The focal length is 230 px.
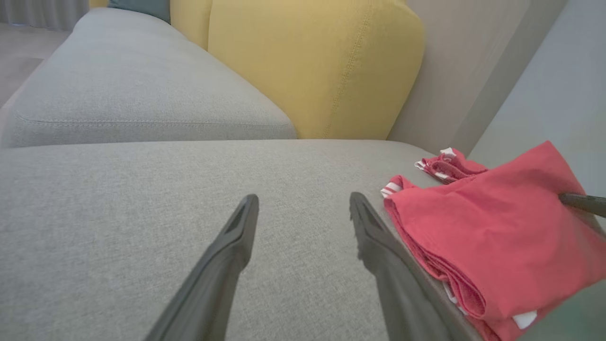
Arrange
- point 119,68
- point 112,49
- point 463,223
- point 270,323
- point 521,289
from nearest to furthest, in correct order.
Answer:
point 270,323 → point 521,289 → point 463,223 → point 119,68 → point 112,49

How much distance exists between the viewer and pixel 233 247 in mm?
77

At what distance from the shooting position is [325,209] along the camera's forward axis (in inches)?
9.48

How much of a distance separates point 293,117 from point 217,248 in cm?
66.1

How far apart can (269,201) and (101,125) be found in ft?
1.165

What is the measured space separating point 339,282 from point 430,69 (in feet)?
2.360

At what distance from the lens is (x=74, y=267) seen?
13.3cm

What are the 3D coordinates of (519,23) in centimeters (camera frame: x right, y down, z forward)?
(49.6, -36.2, 49.6)

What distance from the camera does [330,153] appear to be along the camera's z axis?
392mm

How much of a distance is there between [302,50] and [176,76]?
336mm

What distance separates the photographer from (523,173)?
25.1cm

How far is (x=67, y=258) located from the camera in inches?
5.37

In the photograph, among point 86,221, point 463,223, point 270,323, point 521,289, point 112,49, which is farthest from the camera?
point 112,49

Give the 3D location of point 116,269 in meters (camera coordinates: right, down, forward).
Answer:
(-0.116, 0.055, 0.139)

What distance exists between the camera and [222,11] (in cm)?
106.9

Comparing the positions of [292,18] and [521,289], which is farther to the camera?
[292,18]

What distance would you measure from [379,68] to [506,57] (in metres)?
0.315

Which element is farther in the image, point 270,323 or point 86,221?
point 86,221

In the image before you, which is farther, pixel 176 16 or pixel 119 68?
pixel 176 16

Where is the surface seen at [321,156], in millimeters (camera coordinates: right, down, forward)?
(30, -39, 368)

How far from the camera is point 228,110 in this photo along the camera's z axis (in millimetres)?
522

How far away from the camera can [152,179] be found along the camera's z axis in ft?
0.713

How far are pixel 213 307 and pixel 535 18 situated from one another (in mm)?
858
